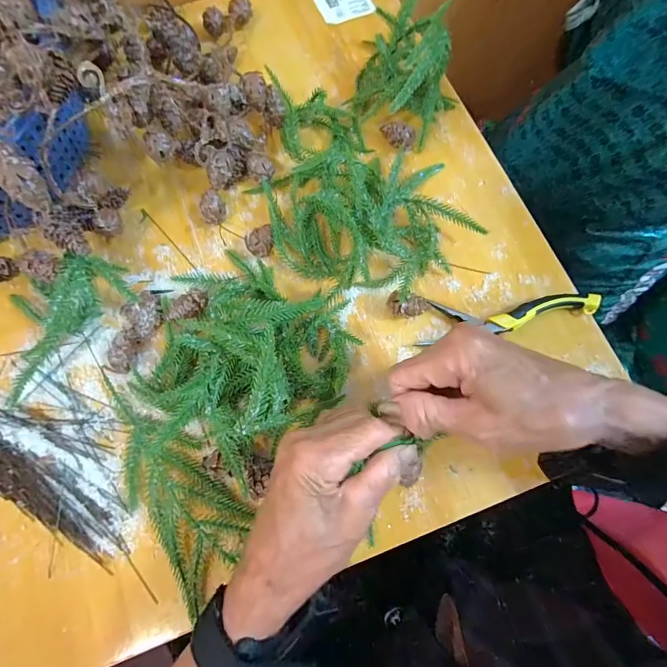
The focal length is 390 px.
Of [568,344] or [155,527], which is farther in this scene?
[568,344]

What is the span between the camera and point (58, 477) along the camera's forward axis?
11.63 inches

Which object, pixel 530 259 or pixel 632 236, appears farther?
pixel 632 236

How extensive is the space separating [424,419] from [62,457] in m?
0.275

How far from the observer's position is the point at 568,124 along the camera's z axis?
0.449m

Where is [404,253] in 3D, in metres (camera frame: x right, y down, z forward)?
(0.059, -0.067, 0.327)

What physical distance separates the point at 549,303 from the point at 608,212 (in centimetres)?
24.7

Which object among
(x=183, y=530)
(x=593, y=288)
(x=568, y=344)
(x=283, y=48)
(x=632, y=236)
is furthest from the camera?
(x=593, y=288)

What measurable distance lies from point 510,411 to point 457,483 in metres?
0.128

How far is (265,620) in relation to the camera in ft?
0.671

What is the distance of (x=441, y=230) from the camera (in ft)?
1.174

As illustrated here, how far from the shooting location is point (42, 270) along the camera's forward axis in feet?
0.959

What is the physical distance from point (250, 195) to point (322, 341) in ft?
0.524

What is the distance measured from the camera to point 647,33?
1.070ft

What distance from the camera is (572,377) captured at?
0.657 ft

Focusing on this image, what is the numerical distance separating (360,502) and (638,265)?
21.54 inches

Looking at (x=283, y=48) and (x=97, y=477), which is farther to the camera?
(x=283, y=48)

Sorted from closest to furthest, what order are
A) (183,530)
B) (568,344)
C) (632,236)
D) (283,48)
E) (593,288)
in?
(183,530) → (568,344) → (283,48) → (632,236) → (593,288)

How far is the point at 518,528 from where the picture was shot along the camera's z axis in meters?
0.350

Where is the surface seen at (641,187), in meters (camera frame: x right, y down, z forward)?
(0.337, -0.160, 0.427)

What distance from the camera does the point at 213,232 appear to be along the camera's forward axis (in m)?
0.362

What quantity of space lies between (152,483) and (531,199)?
1.853ft

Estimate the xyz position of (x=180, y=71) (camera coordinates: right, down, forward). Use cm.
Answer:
(-14.8, -25.3, 37.7)
